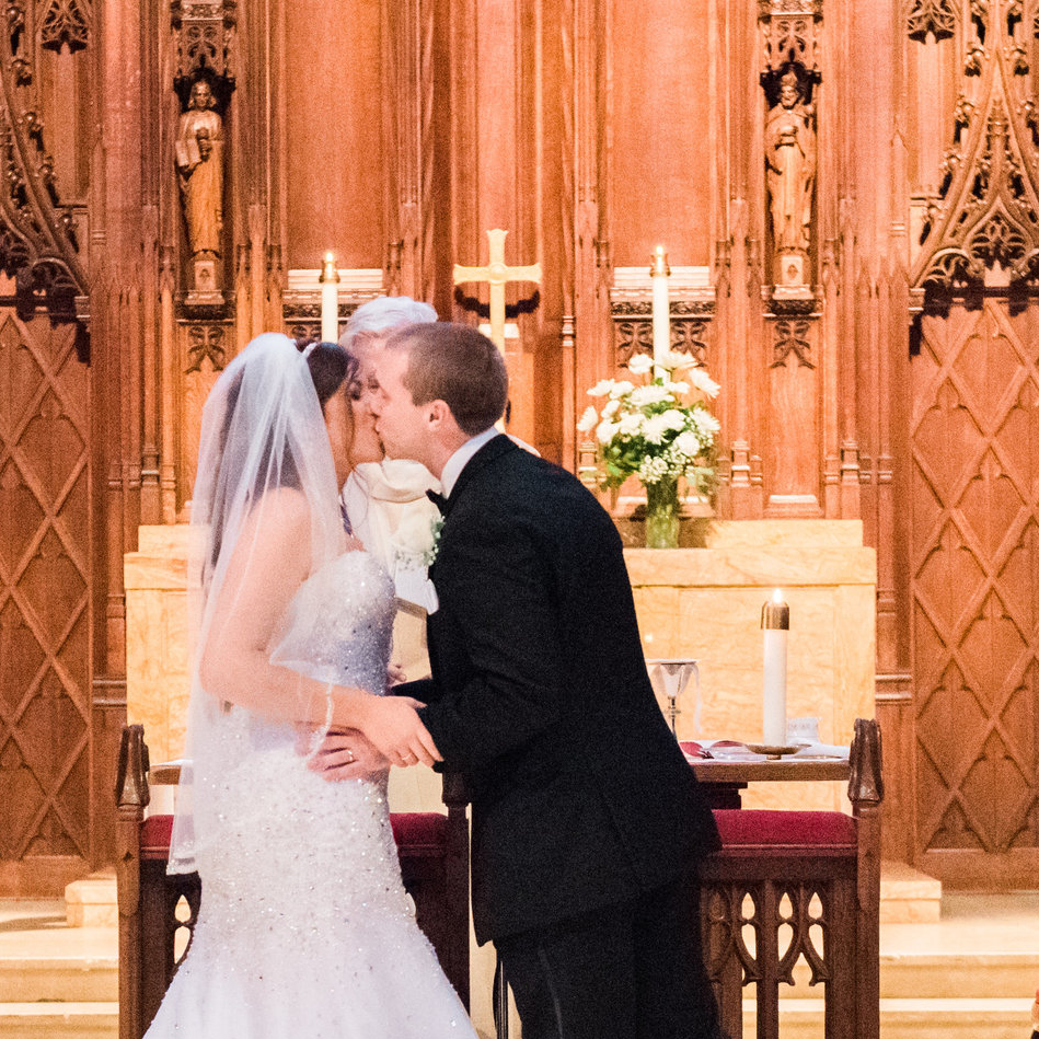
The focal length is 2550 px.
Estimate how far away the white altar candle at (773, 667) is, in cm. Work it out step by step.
Opposite edges: (775, 589), (774, 747)
True span ≈ 35.1 cm
Span in pixels = √((775 − 774)² + (747 − 589)²) = 158 px
Distance from the camera = focal length × true span ÷ span in pixels = 2550 × 35.1 ÷ 158 = 566.5 cm
